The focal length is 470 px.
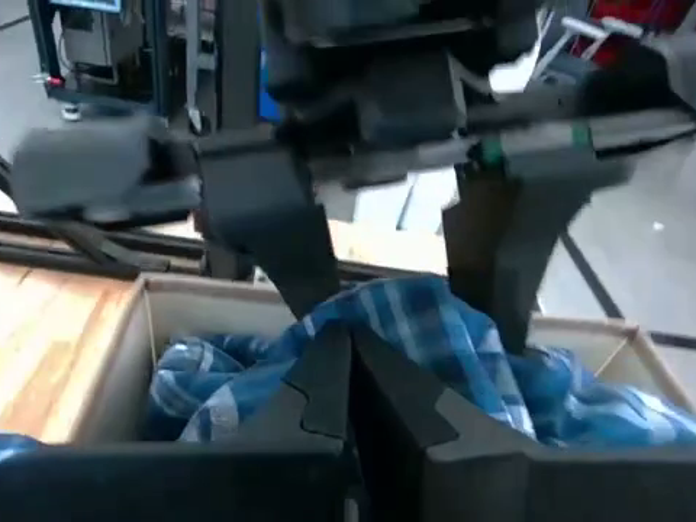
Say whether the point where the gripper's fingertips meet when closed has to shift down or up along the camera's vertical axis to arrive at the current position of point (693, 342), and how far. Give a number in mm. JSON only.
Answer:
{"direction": "down", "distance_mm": 290}

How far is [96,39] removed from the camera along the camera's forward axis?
220.9cm

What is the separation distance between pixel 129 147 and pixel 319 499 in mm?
89

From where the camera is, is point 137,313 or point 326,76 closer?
point 326,76

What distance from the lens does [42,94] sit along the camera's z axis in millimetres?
2442

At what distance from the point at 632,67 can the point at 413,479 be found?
0.365 ft

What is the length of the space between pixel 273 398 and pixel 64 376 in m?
0.44

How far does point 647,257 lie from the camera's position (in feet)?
7.57

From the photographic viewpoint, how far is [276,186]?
0.343 feet

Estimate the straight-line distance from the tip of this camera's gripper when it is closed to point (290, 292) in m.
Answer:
0.02

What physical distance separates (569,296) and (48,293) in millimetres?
1908

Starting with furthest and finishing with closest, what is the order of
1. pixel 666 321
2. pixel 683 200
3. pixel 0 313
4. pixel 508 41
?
pixel 683 200
pixel 666 321
pixel 0 313
pixel 508 41

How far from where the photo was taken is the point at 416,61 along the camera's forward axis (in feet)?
0.34

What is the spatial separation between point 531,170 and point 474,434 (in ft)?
0.23

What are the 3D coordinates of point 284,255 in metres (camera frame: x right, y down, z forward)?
(-0.015, -0.001, 0.112)

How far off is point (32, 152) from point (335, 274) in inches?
2.93

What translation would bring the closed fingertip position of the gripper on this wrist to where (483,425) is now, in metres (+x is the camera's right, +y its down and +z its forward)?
(0.017, 0.003, -0.045)

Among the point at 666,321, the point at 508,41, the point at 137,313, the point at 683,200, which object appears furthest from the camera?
the point at 683,200

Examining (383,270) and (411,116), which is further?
(383,270)

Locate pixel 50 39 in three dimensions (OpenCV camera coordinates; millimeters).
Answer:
(-1446, -1074, 2140)

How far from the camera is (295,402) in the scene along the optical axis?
0.07 metres

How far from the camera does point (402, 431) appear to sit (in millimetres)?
66

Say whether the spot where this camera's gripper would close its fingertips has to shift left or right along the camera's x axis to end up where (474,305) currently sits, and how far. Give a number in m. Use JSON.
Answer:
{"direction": "right", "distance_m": 0.037}

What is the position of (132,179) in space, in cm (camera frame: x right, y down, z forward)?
(-4.7, -1.8, 9.8)

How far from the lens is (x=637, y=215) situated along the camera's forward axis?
8.677 feet

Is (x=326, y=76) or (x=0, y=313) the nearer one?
(x=326, y=76)

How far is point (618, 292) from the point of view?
2.04 metres
